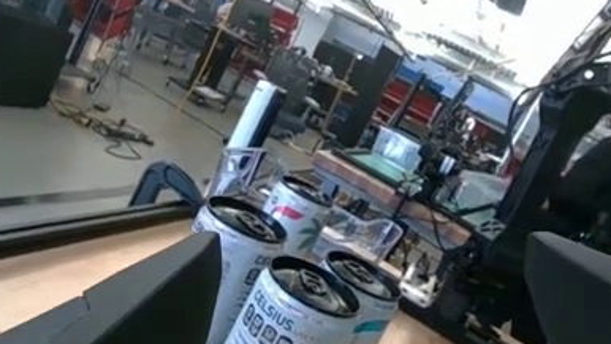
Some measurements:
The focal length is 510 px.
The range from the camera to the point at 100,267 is 48.6 centimeters.
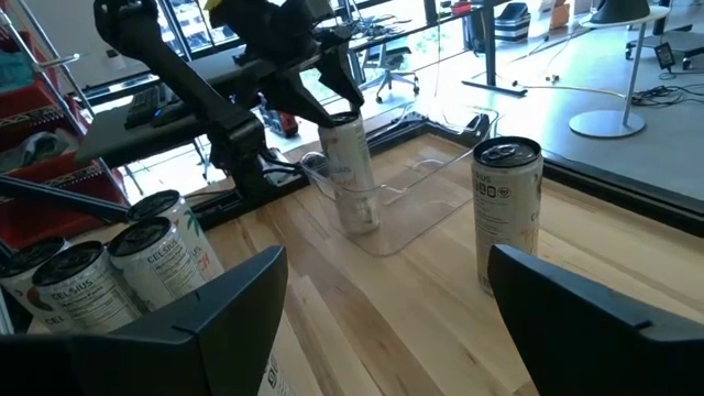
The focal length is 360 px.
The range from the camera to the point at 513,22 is 368.3 centimeters.
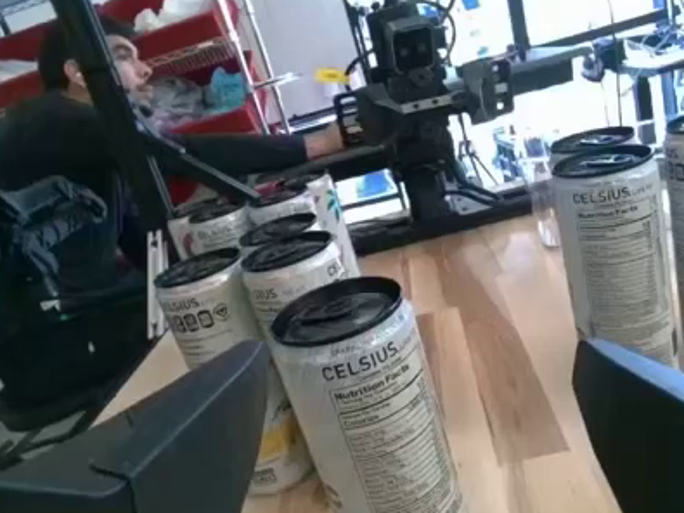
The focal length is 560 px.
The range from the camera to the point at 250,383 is 9.4 centimeters.
